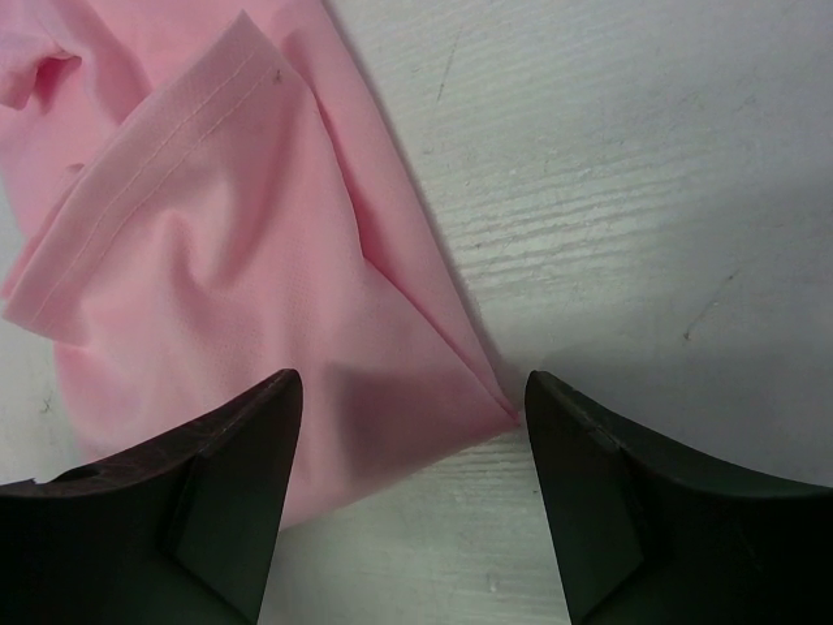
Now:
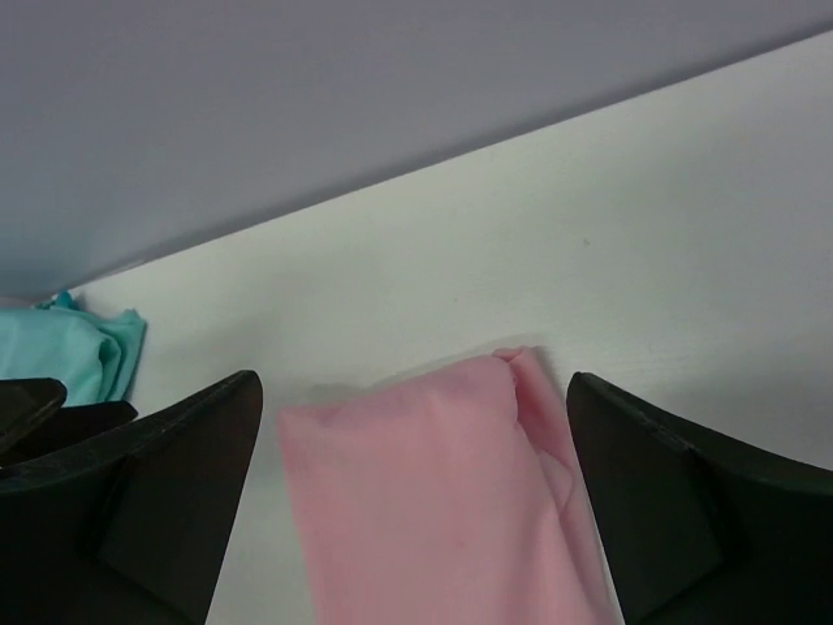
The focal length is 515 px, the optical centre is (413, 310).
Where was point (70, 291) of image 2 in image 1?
out of view
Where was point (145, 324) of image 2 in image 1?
out of view
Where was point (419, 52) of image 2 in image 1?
out of view
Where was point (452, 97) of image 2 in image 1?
out of view
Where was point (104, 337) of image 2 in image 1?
out of view
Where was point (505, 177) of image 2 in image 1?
out of view
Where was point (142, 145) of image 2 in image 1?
out of view
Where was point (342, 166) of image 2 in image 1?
out of view
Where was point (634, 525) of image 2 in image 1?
on the gripper
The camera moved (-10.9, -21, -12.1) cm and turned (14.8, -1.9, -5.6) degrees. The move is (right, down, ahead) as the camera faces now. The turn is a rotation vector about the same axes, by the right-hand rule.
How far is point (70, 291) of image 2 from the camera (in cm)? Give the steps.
Match in image 1: out of view, so can't triangulate
Depth by eye ~ 64.3 cm
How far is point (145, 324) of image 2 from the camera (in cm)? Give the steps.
Match in image 1: out of view, so can't triangulate
Depth by eye ~ 55.4 cm
